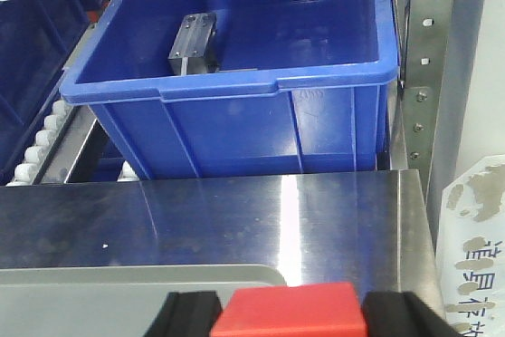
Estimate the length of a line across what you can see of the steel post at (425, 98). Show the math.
Physical size ≈ 5.2 cm
Opposite edges: (402, 96), (439, 100)
Size in the image = sqrt((439 - 402)^2 + (100 - 96)^2) = 37 px
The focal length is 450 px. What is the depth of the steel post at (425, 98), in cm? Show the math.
Depth = focal length * physical size / size in the image = 450 * 5.2 / 37 = 63.2 cm
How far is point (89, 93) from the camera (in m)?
0.48
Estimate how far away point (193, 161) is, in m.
0.56
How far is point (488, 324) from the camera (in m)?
1.09
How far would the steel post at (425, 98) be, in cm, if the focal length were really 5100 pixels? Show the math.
Depth = focal length * physical size / size in the image = 5100 * 5.2 / 37 = 716.8 cm
